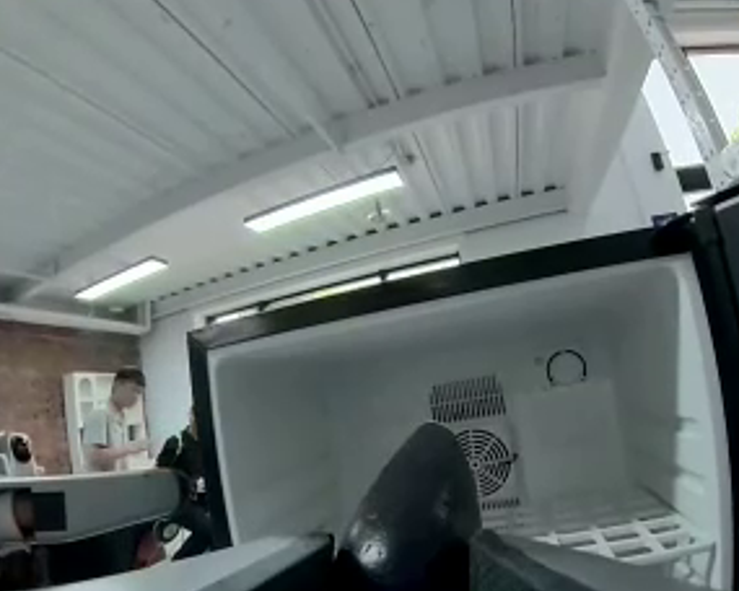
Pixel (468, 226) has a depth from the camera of 379.6 centimetres.
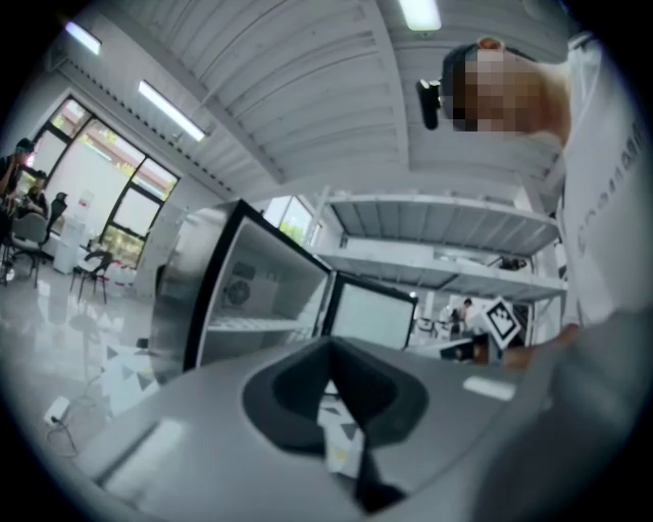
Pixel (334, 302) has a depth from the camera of 51.6 centimetres.
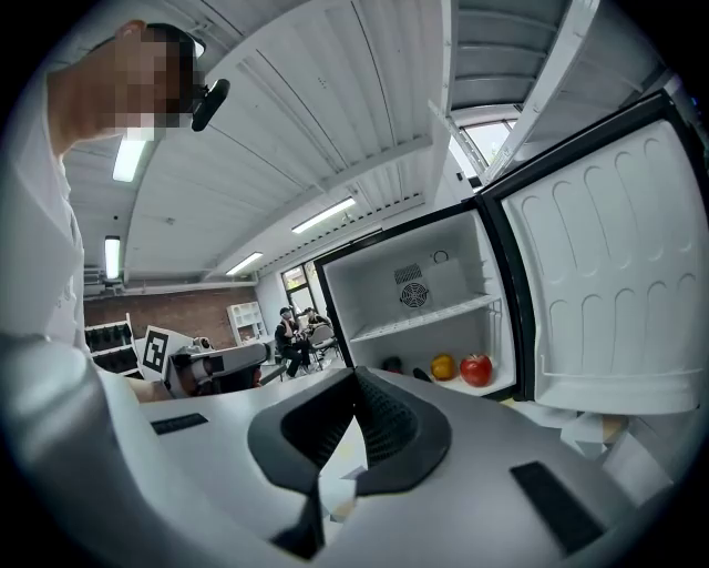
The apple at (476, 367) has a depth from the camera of 31.9 centimetres.
